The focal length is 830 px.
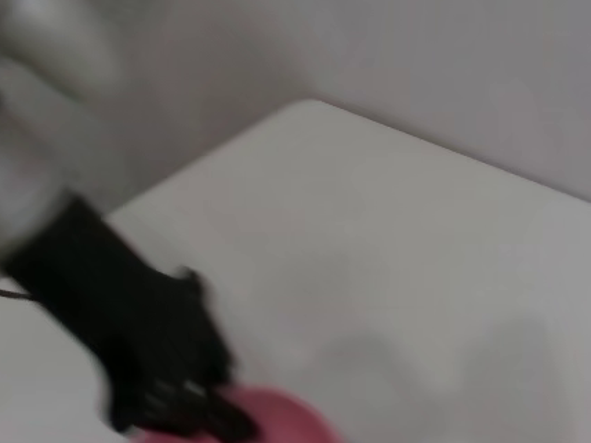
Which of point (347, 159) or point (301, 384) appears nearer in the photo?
point (301, 384)

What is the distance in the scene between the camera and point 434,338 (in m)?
0.520

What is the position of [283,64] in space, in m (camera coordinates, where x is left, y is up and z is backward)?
(0.011, 0.153, -0.811)

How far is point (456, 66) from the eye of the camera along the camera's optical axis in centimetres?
60.4

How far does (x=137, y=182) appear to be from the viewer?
1.158 metres

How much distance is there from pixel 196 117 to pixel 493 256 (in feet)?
1.770

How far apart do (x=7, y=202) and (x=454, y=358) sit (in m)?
0.289

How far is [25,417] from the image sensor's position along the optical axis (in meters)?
0.590

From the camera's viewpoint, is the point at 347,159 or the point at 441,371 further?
the point at 347,159

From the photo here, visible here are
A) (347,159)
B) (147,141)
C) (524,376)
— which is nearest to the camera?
(524,376)

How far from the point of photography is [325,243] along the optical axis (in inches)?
25.19

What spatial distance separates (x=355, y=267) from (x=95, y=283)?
29.5cm

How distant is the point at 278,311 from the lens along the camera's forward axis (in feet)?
1.946

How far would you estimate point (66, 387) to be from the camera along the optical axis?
603 mm

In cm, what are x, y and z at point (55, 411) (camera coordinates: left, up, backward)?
(16.7, -13.3, -58.4)

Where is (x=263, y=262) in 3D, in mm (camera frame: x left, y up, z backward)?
(25, -32, -647)

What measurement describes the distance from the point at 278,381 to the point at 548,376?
166 millimetres

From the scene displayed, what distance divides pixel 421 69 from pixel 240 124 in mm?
344

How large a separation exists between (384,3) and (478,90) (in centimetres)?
9.6

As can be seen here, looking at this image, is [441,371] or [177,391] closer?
[177,391]

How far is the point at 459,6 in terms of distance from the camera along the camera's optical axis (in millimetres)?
559

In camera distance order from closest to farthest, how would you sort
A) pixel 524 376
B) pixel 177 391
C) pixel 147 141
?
pixel 177 391 < pixel 524 376 < pixel 147 141

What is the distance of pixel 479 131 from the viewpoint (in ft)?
2.074
